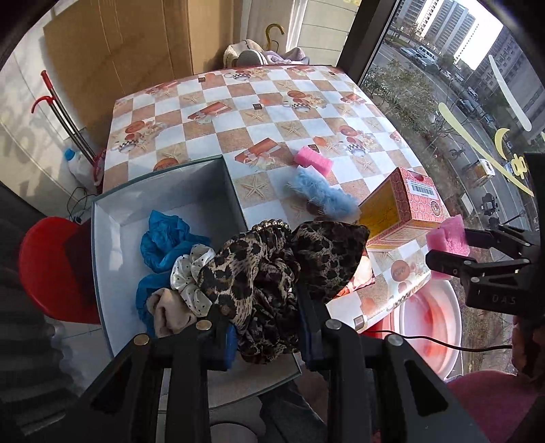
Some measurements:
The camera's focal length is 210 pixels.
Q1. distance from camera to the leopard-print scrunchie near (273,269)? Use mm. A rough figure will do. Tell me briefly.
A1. 101 mm from the camera.

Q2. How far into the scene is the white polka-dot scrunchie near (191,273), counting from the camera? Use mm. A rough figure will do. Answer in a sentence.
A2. It's about 253 mm away.

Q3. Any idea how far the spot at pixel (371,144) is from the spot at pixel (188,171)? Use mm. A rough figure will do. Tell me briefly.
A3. Approximately 438 mm.

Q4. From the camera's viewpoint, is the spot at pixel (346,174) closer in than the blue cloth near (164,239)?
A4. no

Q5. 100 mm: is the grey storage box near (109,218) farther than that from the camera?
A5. yes

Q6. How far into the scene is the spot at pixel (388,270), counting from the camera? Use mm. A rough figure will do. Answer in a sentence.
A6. The camera is 339 mm from the spot at pixel (388,270).

